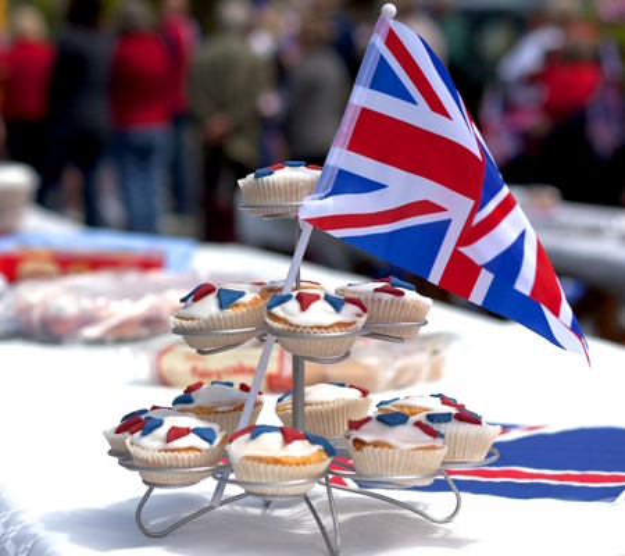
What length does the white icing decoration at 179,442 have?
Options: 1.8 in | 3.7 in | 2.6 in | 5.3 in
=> 2.6 in
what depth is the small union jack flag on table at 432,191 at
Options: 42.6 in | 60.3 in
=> 42.6 in
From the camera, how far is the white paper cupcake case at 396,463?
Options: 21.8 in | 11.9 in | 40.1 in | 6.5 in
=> 40.1 in
